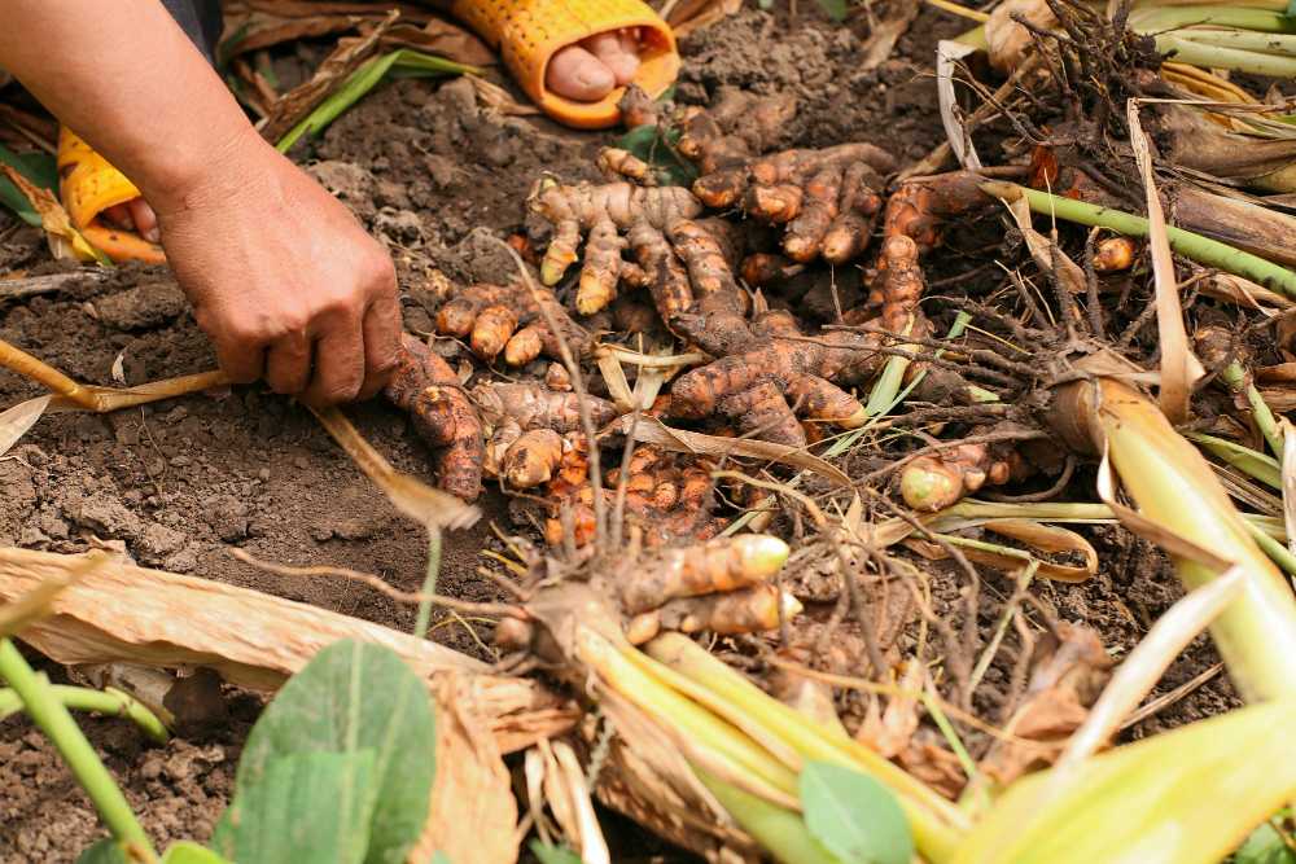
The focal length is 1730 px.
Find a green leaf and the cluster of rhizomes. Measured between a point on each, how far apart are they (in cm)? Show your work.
Green leaf: pixel (371, 82), depth ≈ 94.6 cm
Cluster of rhizomes: pixel (690, 305), depth ≈ 82.2 cm
Difference in the image plane ≈ 21.6 cm
Depth difference = 94.6 − 82.2 = 12.4 cm
Distance = √(difference in the image plane² + depth difference²) = √(21.6² + 12.4²) = 24.9 cm
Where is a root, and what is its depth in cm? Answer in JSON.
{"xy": [441, 416], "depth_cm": 75.6}
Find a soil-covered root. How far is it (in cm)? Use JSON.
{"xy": [774, 376], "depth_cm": 77.7}
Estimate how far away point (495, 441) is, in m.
0.771
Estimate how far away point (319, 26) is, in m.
0.991
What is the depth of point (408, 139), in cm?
92.9
